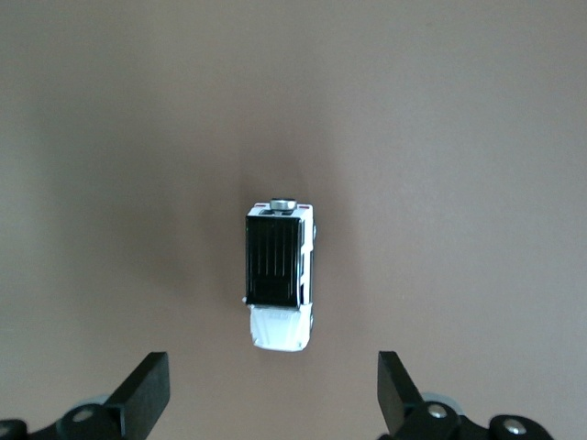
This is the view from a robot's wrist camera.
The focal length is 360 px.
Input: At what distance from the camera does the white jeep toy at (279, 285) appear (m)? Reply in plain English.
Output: The camera sees the white jeep toy at (279, 285) at a depth of 0.269 metres.
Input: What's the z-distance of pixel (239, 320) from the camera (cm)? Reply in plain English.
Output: The distance from the camera to pixel (239, 320) is 32.9 centimetres.
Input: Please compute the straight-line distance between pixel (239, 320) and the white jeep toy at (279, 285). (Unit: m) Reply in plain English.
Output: Going straight from pixel (239, 320) to the white jeep toy at (279, 285) covers 0.084 metres.
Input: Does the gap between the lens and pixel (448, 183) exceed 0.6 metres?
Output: No
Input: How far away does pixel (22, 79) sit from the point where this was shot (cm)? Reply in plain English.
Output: Pixel (22, 79) sits 32.7 centimetres from the camera.
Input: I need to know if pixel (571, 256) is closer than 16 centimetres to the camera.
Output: No
